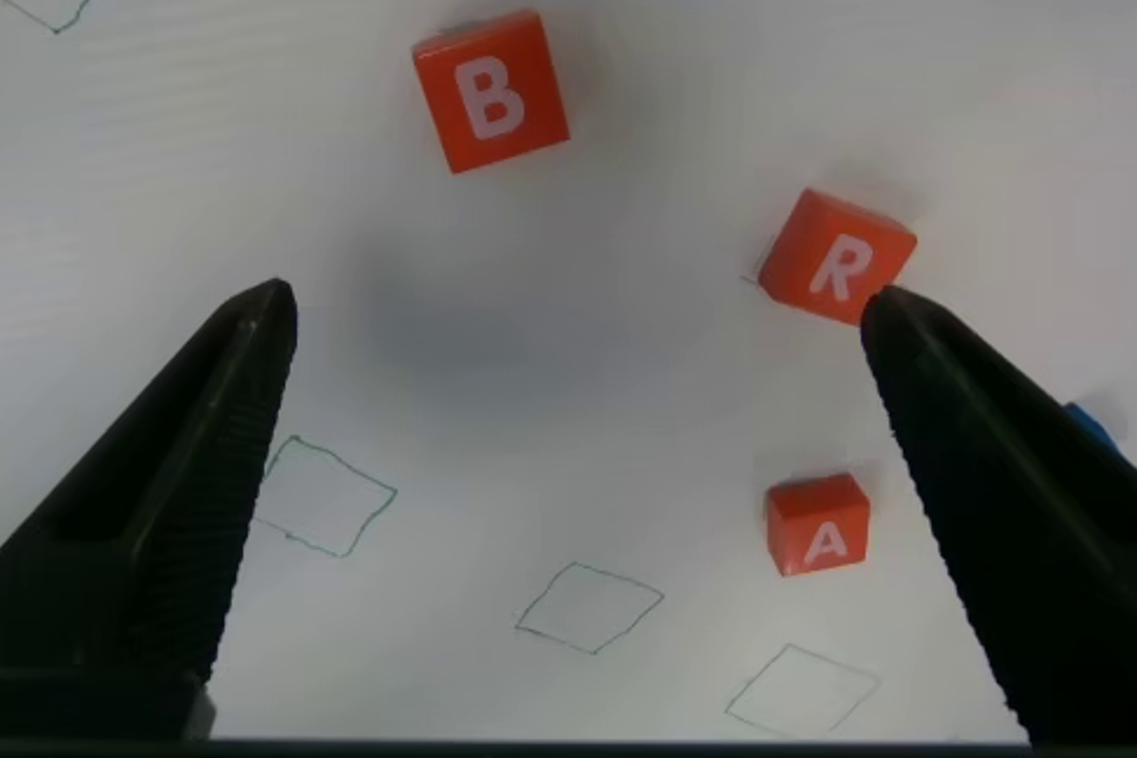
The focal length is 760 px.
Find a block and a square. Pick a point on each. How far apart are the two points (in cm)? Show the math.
Block: pixel (485, 66), depth ≈ 16.7 cm
Square: pixel (593, 604), depth ≈ 28.2 cm
Difference across the image ≈ 16.5 cm
Depth difference = 28.2 - 16.7 = 11.5 cm
Straight-line distance = √(difference across the image² + depth difference²) = √(16.5² + 11.5²) = 20.1 cm
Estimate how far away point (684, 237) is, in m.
0.211
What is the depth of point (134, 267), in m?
0.200
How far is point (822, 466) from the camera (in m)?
0.259
